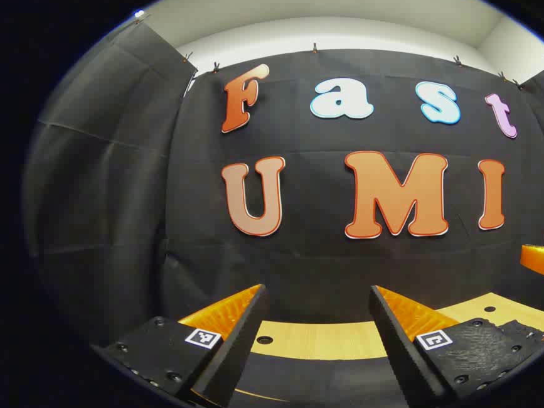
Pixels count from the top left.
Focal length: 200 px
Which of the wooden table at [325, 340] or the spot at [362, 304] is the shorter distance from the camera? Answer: The wooden table at [325, 340].
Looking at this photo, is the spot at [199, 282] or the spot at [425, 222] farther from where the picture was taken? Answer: The spot at [199, 282].
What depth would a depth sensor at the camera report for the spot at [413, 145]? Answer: ~541 millimeters.
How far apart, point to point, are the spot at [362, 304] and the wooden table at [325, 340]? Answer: ~223 millimeters.
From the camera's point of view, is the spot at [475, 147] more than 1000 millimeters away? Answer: No.
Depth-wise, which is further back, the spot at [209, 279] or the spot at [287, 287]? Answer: The spot at [209, 279].
